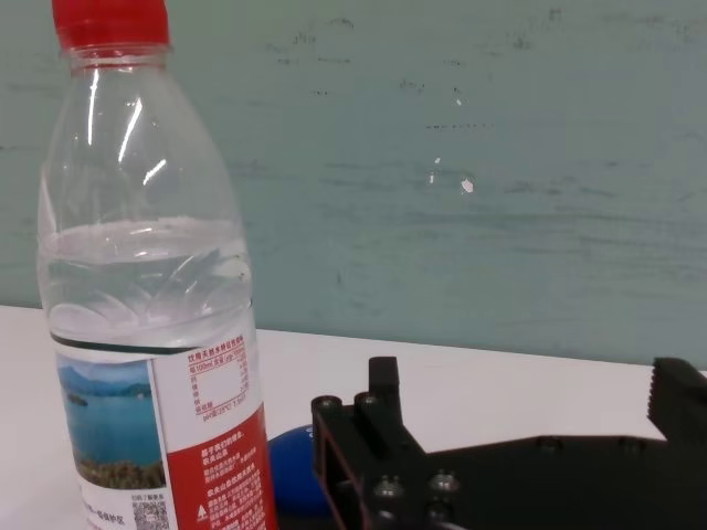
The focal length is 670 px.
camera-to-button at column 295, row 469 distance:
0.286 metres
the bottle at column 155, row 330 depth (from camera):
0.192 metres
depth reading for pixel column 580, row 345:
0.478 metres
range to pixel column 620, row 273:
0.454 metres
